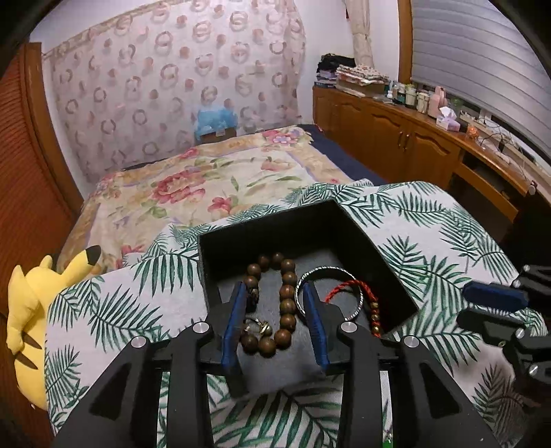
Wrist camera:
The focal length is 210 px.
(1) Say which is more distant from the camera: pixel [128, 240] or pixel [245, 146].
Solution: Pixel [245, 146]
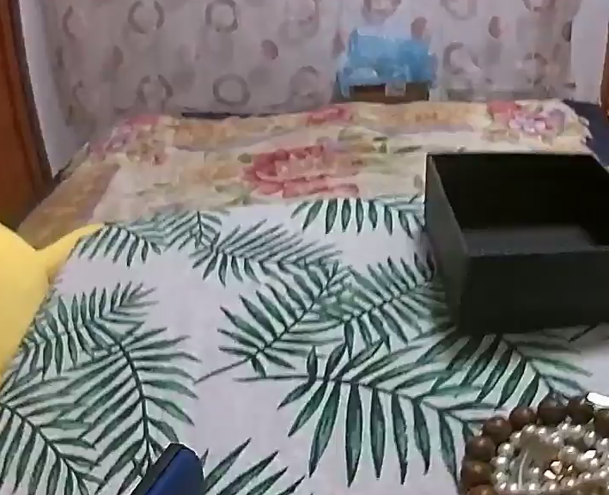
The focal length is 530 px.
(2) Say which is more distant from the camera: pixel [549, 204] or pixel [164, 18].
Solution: Pixel [164, 18]
